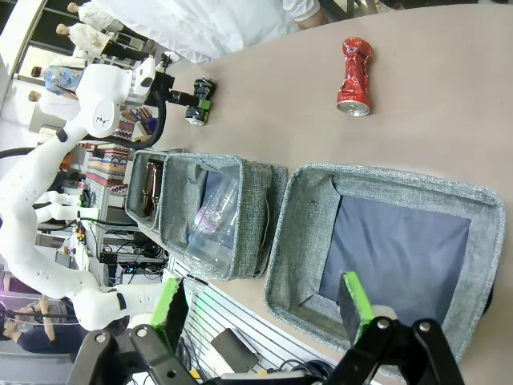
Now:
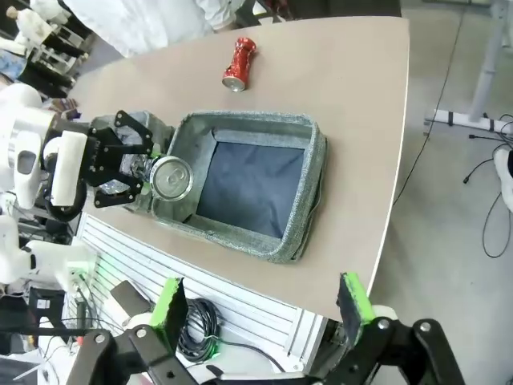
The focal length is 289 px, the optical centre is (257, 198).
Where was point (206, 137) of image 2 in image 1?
[325, 189]
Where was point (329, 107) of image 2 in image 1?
[496, 151]
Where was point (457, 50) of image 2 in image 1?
out of view
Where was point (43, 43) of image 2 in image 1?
[103, 53]
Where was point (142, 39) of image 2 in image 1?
[210, 42]
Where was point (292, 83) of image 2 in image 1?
[436, 106]
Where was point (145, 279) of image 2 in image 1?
[251, 329]
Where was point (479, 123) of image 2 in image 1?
out of view
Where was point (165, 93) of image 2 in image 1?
[253, 114]
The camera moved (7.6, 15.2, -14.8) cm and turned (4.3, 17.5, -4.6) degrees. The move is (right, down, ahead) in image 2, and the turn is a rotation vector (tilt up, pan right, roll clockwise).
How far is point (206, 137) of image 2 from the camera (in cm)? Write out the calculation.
In image 1: (325, 189)
Lens distortion: small
With the camera's turn undone = (325, 189) rotated by (-4.3, -17.5, 4.6) degrees = (235, 213)
Parallax in y = 213 - 137 = 76 px
Pixels from centre = 213 - 198 = 15 px
Depth = (focal length * move down - pixels from centre * move ahead) / parallax = (289 * 15.2 - 15 * (-14.8)) / 76 = (4392.8 - (-222)) / 76 = 4614.8 / 76 = 60.7 cm
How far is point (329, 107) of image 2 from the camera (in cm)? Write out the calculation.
In image 1: (496, 151)
Lens distortion: too large to triangulate
Depth by eye ≈ 50.4 cm
